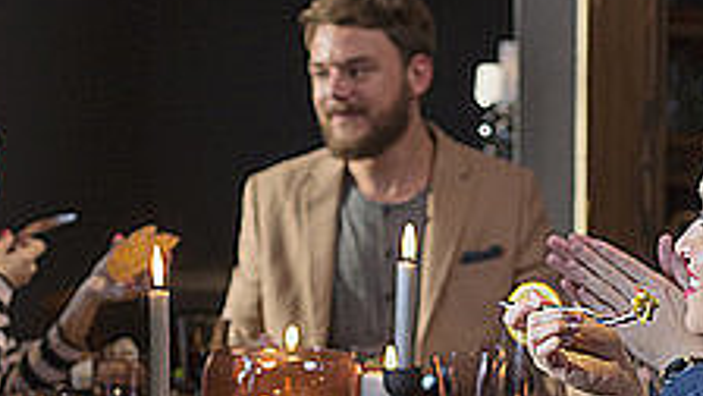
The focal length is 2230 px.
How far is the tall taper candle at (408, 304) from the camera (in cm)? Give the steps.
Endpoints: (410, 221), (404, 370)
True size ≈ 19.8 cm
Size in the image = √((410 − 404)² + (370 − 221)²) = 149 px
Distance = focal length × true size / size in the image = 2230 × 19.8 / 149 = 296.3 cm
